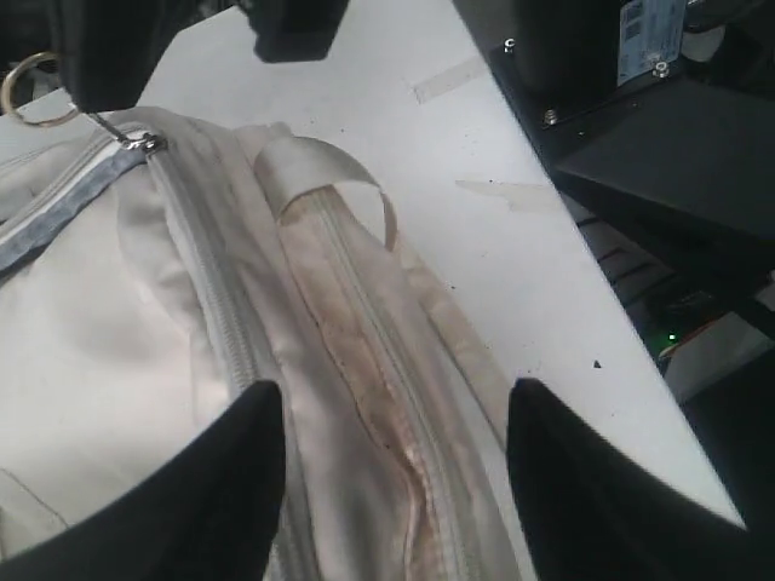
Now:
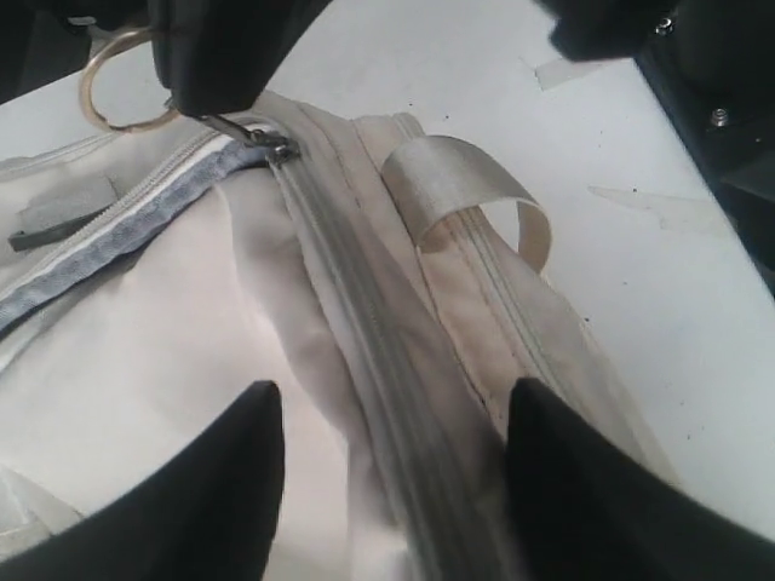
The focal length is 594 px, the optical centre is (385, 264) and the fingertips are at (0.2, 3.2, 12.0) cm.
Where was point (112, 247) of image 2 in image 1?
[28, 240]
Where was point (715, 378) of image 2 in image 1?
[549, 323]
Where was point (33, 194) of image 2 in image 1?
out of view
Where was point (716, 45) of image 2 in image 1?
[538, 58]
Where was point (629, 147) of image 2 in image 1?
[487, 147]
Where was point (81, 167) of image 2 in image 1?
[7, 183]
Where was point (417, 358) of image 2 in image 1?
[248, 283]
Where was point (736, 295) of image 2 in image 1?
[566, 257]
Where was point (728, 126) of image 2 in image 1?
[559, 123]
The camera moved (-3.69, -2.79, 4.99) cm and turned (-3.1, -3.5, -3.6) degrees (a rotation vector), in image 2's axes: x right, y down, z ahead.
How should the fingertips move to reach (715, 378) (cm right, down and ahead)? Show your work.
Match in image 1: (549, 323)
Lens distortion: small
With the camera's turn undone = (549, 323) rotated by (3.1, 3.5, 3.6) degrees = (585, 303)
Shift in x = 585 - 715 = -130 px
Pixels from centre = 585 - 385 = 200 px
Depth = (focal length * move right - pixels from centre * move ahead) / shift = (594 * (-3.69) - 200 * 4.99) / (-130) = (-2191.86 - 998) / (-130) = -3189.86 / (-130) = 24.5 cm
Right of the camera ~ 13.4 cm
Down from the camera ~ 4.6 cm
From the fingertips = (right, down, depth) - fingertips = (13.4, 4.6, 24.5) - (0.2, 3.2, 12.0) = (13.2, 1.4, 12.5) cm
Between the fingers? no
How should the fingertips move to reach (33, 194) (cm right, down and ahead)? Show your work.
Match in image 1: out of view, so can't triangulate
Depth by eye ~ 23.4 cm
Right of the camera ~ -13.7 cm
Down from the camera ~ -2.7 cm
From the fingertips = (right, down, depth) - fingertips = (-13.7, -2.7, 23.4) - (0.2, 3.2, 12.0) = (-13.9, -5.9, 11.4) cm
Between the fingers? no
